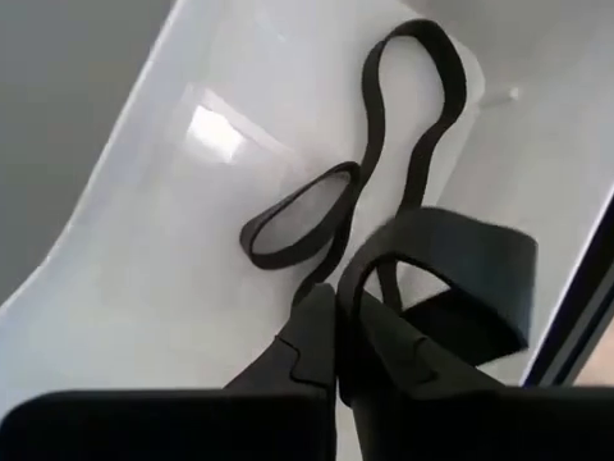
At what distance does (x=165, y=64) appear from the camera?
165 millimetres

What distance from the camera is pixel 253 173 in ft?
0.581

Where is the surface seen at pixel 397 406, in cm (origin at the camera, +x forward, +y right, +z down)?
(6.2, 1.3, 2.6)

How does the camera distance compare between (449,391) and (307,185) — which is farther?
(307,185)

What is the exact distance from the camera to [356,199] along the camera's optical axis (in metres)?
0.182

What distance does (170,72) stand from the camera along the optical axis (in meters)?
0.166

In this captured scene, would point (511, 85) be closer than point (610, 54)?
No

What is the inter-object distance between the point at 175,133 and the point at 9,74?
0.213 ft

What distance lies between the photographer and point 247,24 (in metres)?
0.171

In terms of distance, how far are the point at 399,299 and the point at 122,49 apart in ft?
0.506

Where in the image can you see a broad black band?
(454, 288)

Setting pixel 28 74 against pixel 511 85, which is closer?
pixel 28 74

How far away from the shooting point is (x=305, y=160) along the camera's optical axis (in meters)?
0.182

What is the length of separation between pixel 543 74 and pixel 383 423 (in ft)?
0.533

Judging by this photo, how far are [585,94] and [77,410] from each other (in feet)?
0.604

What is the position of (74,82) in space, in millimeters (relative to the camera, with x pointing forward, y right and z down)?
(161, -92, -58)

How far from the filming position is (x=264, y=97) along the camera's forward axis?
17.5cm

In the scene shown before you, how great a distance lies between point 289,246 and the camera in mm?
182

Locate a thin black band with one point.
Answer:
(357, 179)
